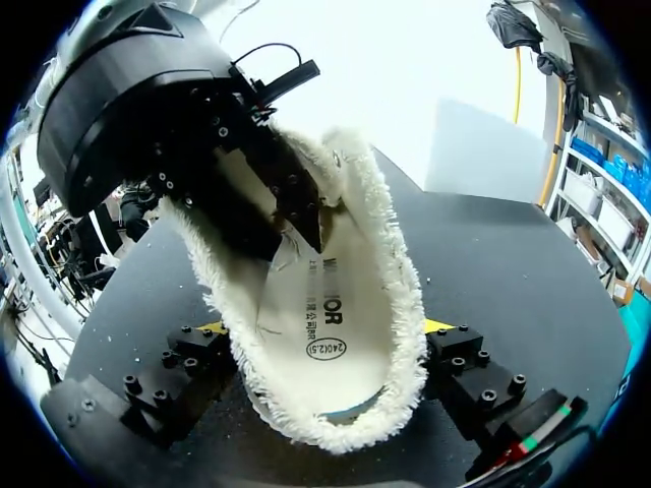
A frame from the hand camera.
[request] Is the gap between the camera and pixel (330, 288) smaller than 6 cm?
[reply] No.
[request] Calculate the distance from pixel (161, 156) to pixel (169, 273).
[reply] Best guess: 11.5 cm.
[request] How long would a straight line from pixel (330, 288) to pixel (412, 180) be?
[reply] Looks like 27.0 cm.
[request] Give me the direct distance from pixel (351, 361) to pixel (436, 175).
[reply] Approximately 27.6 cm.
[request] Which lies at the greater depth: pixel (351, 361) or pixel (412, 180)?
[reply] Pixel (412, 180) sits farther back.
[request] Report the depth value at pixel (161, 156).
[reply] About 7.6 cm from the camera.
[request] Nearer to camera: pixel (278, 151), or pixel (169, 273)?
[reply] Pixel (278, 151) is closer to the camera.
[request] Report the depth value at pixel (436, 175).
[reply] I'd say 26.6 cm.
